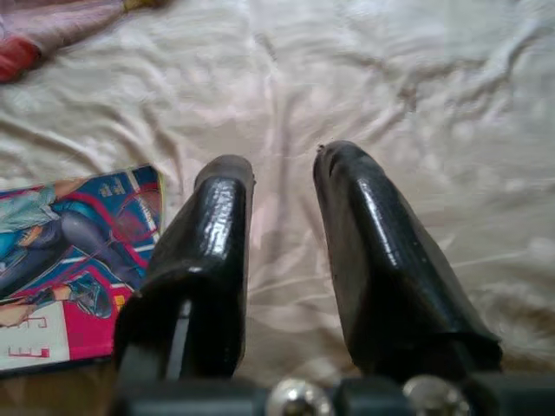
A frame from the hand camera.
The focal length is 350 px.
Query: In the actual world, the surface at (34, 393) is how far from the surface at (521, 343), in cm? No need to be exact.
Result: 31
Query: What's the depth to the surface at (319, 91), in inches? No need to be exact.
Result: 16
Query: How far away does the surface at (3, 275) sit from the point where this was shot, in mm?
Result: 240
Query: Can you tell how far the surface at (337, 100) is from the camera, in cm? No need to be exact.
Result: 39
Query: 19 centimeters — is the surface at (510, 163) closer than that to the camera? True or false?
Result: false
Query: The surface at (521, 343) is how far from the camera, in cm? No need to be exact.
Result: 24
